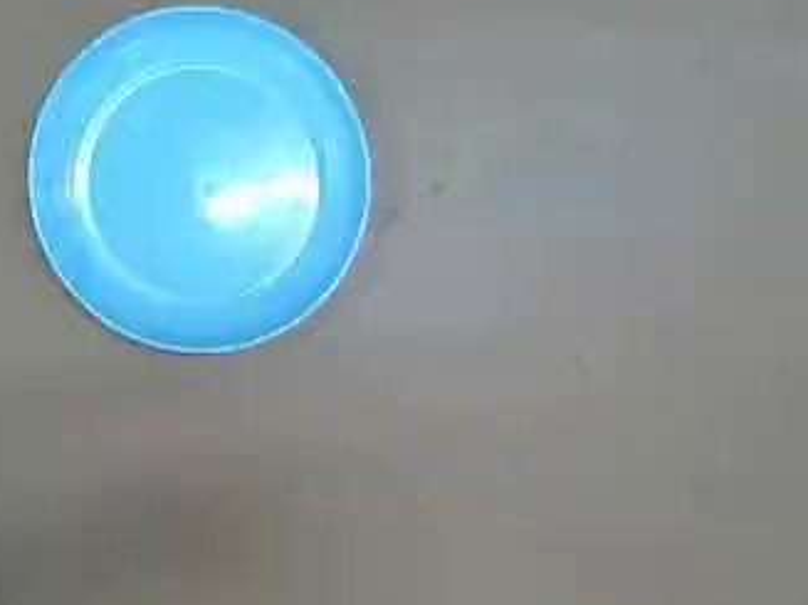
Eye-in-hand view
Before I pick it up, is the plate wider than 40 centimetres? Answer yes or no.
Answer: no
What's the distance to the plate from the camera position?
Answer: 56.5 centimetres
